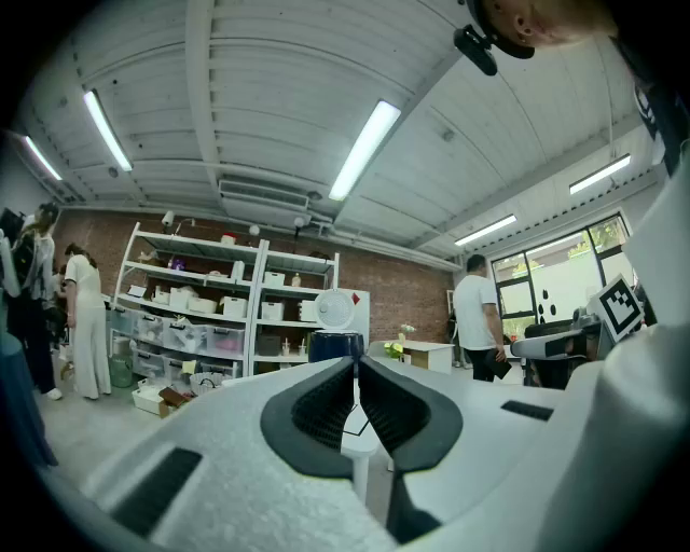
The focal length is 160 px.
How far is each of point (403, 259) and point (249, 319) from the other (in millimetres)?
3280

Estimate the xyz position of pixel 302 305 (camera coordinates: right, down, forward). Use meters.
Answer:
(-0.589, 0.364, 1.934)

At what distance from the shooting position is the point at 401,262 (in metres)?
3.660

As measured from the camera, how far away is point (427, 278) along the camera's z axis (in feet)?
12.816

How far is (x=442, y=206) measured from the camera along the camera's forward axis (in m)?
2.389

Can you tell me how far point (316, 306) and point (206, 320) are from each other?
1779mm

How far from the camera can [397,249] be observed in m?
3.166

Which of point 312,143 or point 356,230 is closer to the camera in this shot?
point 312,143

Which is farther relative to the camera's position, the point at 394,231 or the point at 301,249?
the point at 394,231

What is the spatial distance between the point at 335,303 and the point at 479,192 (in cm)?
267.1

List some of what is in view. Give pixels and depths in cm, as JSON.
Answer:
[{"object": "rice cooker", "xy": [334, 346], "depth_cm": 68.9}]

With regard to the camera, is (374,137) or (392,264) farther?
(392,264)

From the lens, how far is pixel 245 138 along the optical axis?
130.7 cm

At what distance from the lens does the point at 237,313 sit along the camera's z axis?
5.311 ft

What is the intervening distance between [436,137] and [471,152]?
0.517 metres

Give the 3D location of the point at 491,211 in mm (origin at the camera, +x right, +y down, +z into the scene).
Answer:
(2279, -1045, 2065)

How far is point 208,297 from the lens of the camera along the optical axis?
1903 millimetres

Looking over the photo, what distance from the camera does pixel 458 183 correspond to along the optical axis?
6.161ft
